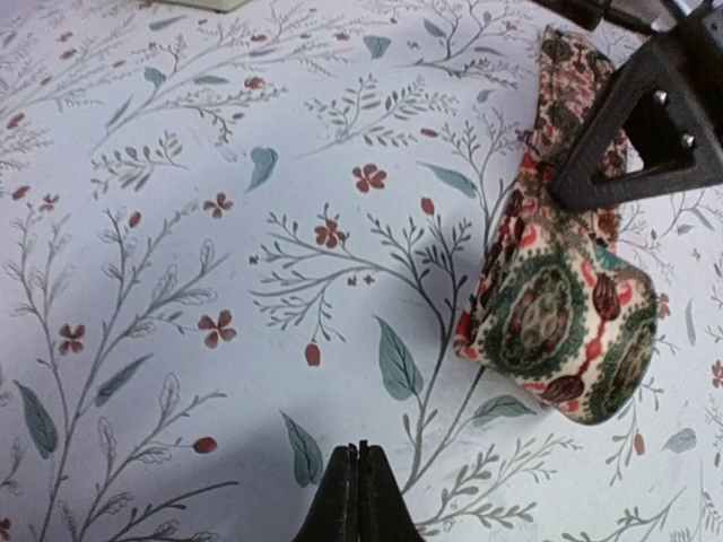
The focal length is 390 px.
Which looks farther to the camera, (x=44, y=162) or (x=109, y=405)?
(x=44, y=162)

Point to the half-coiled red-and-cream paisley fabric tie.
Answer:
[554,317]

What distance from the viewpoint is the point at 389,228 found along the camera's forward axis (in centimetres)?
16.0

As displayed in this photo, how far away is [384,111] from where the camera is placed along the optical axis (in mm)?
196

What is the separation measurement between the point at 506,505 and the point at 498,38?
0.315 metres

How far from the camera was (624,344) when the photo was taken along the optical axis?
0.092m

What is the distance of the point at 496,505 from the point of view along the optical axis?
0.113 m

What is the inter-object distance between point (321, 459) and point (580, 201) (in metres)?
0.145

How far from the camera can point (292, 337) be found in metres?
0.134

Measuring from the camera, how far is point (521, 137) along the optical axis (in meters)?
0.202

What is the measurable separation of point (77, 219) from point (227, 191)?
7.4cm

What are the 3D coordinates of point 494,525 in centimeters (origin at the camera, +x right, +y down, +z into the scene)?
(4.8, 9.2, 10.9)

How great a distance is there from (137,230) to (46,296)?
50 mm

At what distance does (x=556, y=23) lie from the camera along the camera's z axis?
311mm

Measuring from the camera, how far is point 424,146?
0.187 meters

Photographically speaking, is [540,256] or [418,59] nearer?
[540,256]

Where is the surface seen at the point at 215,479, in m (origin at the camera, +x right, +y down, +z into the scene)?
(-0.047, 0.070, 0.107)

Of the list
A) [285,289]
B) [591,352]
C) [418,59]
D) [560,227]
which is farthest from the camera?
[418,59]
